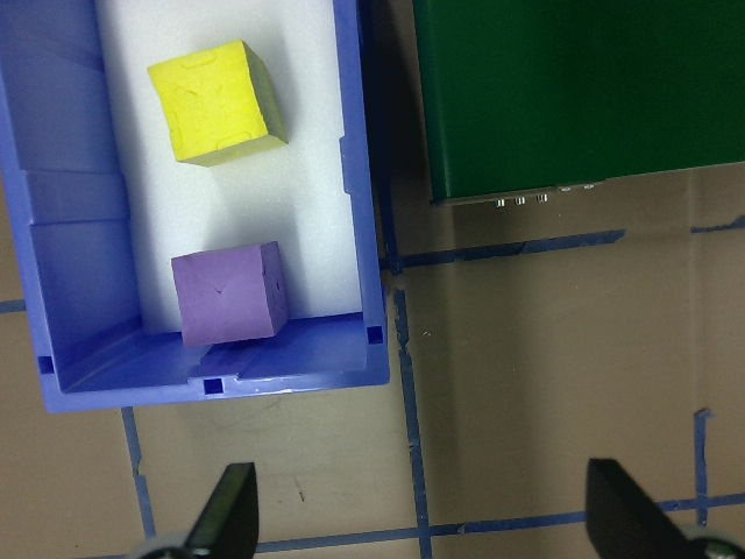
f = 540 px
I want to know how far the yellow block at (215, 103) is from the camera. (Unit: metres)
About 0.328 m
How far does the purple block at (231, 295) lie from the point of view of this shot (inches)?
About 13.6 in
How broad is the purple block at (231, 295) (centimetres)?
About 7.2 cm
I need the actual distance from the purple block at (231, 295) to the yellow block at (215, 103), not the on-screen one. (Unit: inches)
About 4.7 in
